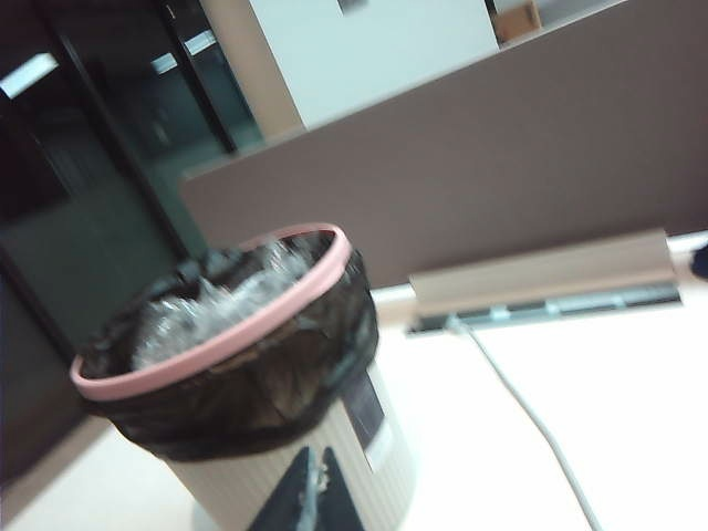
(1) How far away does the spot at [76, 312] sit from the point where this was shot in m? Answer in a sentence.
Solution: From the lens, the spot at [76, 312] is about 2.97 m away.
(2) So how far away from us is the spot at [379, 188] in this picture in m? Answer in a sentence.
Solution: Looking through the camera, the spot at [379, 188] is about 0.81 m away.
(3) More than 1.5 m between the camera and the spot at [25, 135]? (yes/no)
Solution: yes
